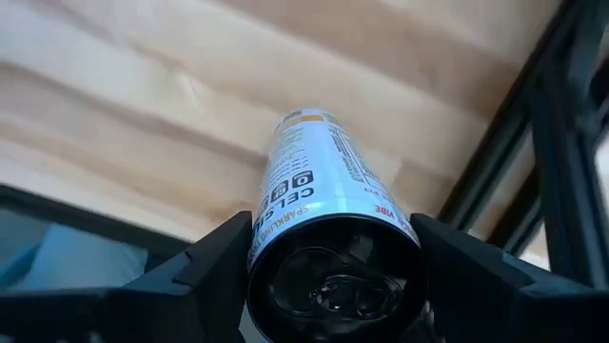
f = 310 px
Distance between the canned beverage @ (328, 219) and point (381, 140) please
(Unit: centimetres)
17.8 cm or so.
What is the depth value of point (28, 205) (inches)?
I'd say 9.7 in.
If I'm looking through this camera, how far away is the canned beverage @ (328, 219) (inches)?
3.2 in.
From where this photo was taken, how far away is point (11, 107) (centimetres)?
The camera is 22.3 cm from point (11, 107).
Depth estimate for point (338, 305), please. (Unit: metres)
Somewhere near 0.088 m.
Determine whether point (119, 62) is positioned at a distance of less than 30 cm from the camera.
Yep.
